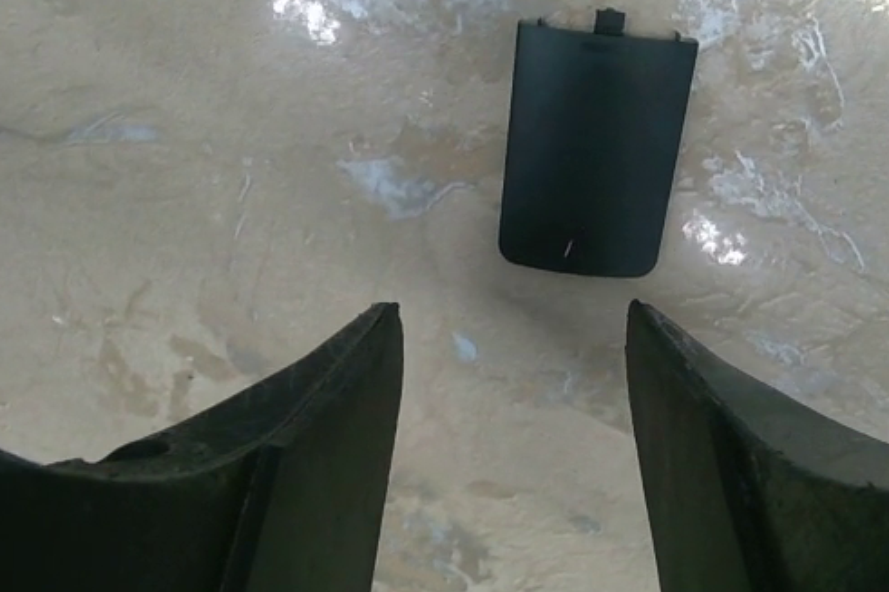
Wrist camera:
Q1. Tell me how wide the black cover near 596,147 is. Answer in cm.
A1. 3.8 centimetres

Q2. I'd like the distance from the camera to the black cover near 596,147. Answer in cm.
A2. 15.8 centimetres

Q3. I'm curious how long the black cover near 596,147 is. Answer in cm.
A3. 6.0 centimetres

